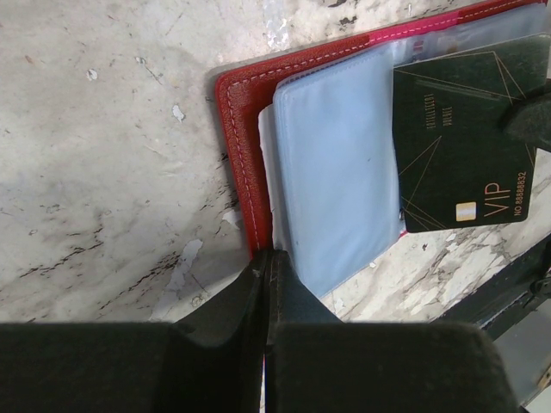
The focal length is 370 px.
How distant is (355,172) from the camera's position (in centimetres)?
14.1

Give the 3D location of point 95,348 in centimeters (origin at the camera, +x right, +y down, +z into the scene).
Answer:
(-1.6, 1.2, 3.2)

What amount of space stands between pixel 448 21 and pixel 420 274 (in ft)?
0.49

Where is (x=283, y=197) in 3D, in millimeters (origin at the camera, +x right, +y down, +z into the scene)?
(3, -3, 128)

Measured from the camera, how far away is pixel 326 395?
3.0 cm

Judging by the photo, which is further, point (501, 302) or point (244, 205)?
point (501, 302)

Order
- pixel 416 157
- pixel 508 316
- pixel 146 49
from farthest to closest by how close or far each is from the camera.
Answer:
pixel 508 316 → pixel 416 157 → pixel 146 49

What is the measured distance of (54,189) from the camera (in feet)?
0.34

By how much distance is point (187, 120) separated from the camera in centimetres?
11.1

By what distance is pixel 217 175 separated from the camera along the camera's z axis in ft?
0.41

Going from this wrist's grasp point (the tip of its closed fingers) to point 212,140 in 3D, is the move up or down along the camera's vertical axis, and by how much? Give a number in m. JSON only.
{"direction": "up", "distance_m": 0.041}

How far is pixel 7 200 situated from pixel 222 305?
63 millimetres

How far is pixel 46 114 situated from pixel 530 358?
2.134ft

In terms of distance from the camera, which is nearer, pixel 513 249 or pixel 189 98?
pixel 189 98

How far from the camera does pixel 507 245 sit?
0.931 ft

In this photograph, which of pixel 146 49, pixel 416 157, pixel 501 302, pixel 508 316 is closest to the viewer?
pixel 146 49

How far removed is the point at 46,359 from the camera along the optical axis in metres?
0.03

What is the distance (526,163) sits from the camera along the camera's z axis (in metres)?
0.15

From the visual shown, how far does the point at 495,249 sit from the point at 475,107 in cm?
18.0

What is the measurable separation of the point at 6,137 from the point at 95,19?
0.116 feet

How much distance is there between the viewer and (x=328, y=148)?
0.13 m

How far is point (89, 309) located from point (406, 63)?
0.14 m

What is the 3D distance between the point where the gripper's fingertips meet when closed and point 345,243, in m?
0.03

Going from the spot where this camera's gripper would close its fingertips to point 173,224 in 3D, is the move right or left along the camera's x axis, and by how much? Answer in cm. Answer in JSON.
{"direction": "left", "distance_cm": 3.2}

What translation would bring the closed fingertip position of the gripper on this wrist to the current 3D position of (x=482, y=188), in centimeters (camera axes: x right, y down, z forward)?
(9.1, -2.8, 0.7)

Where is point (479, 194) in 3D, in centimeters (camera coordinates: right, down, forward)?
(8.9, -0.5, 15.8)
